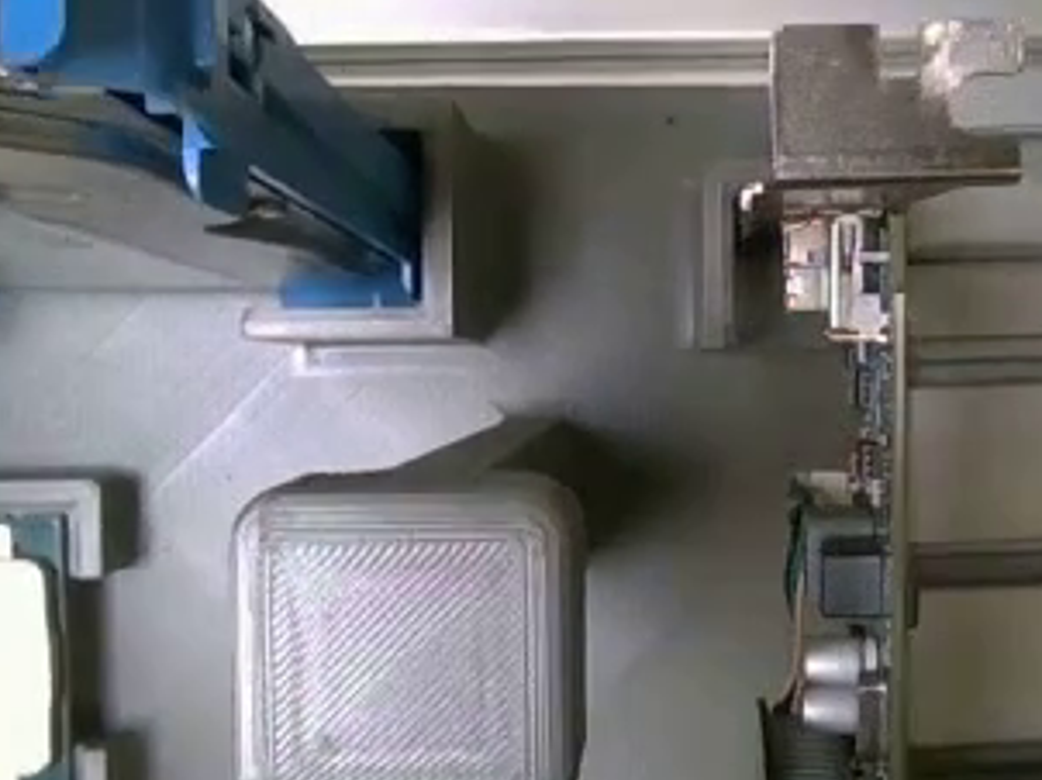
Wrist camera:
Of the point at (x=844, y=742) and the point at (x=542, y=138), the point at (x=542, y=138) is lower.
